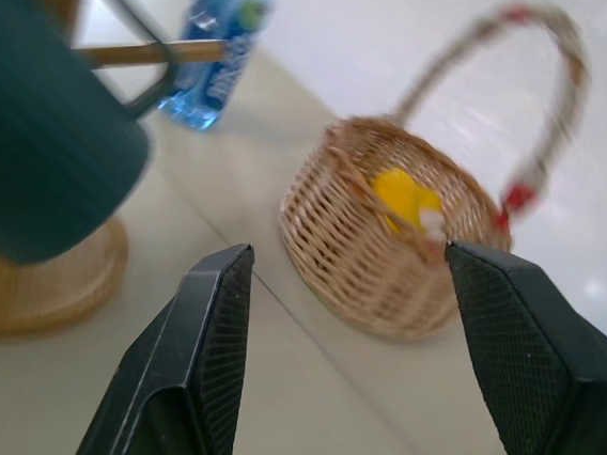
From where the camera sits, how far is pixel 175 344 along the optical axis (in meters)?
0.063

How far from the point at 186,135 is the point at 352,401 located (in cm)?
29.6

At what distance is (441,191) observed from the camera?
428 mm

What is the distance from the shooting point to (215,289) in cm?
7.3

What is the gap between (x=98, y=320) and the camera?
243 mm

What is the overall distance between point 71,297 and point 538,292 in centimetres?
24.0

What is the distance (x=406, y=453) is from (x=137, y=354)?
27.8cm

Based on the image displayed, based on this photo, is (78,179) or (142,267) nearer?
(78,179)

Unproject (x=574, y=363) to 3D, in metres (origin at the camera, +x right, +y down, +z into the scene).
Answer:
(0.038, 0.019, 0.058)

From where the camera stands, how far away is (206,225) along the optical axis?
35.5 cm

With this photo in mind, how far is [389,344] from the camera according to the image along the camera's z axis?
35.6 cm

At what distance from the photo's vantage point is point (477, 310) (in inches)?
3.39

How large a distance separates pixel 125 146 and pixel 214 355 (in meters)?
0.124

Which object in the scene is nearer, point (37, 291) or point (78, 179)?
point (78, 179)

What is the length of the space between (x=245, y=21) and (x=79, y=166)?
0.264 meters

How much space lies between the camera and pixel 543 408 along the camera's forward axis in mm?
62

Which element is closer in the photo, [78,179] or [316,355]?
[78,179]

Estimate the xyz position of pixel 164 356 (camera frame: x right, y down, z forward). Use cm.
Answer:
(-2.0, 1.9, 6.2)

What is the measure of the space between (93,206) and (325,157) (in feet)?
0.692

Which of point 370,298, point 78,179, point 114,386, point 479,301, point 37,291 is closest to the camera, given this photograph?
point 114,386

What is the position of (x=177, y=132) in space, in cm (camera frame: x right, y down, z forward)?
(-12.5, -9.4, 42.3)

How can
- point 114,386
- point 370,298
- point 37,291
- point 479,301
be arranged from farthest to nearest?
point 370,298, point 37,291, point 479,301, point 114,386

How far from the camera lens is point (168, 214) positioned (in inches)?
13.39
